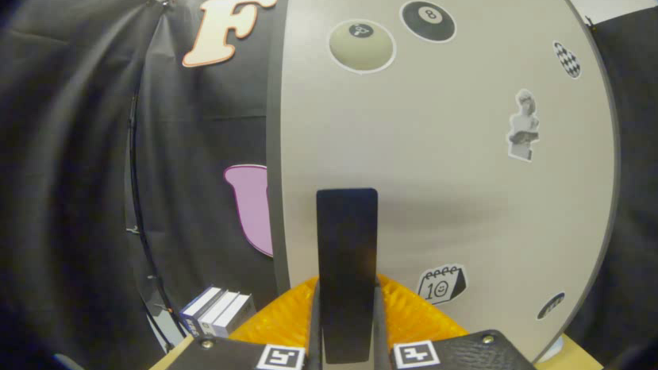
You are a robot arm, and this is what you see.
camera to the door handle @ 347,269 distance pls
13.7 cm

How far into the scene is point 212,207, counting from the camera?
64.0 cm

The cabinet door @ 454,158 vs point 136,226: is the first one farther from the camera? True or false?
false

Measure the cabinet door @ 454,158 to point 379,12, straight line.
13.4 cm

